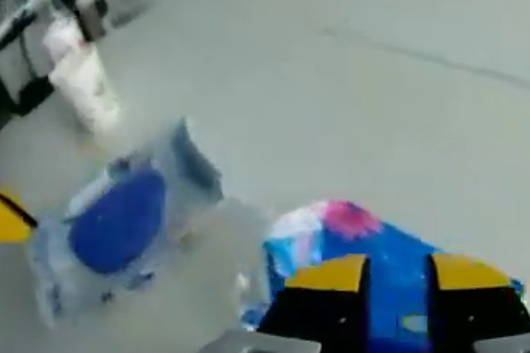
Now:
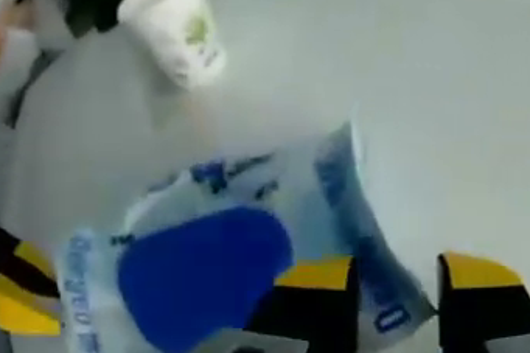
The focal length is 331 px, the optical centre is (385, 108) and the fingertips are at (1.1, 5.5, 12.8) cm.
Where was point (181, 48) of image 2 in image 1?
[91, 99]
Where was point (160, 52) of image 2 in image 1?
[79, 103]
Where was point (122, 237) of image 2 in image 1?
[69, 218]
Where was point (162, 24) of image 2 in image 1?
[79, 84]
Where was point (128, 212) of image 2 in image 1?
[70, 202]
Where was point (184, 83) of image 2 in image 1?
[92, 127]
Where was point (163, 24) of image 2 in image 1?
[80, 84]
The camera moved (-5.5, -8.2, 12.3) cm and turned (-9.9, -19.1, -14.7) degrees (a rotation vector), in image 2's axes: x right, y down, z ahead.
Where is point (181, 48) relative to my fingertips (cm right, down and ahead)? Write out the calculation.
Match in image 1: (91, 99)
Lens distortion: too large to triangulate
Depth by eye ≈ 18.8 cm
Right of the camera ≈ -13.7 cm
Down from the camera ≈ -4.0 cm
Offset = (right, down, depth) − fingertips = (-13.7, -4.0, 18.8) − (1.1, 5.5, 12.8) = (-14.8, -9.5, 6.0) cm
Would closing now pinch that exact spot? no
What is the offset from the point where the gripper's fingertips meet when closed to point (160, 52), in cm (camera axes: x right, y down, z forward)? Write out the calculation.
Match in image 1: (79, 103)
Lens distortion: too large to triangulate
Depth by eye ≈ 18.2 cm
Right of the camera ≈ -15.1 cm
Down from the camera ≈ -3.8 cm
Offset = (right, down, depth) − fingertips = (-15.1, -3.8, 18.2) − (1.1, 5.5, 12.8) = (-16.2, -9.3, 5.4) cm
Would closing now pinch that exact spot? no
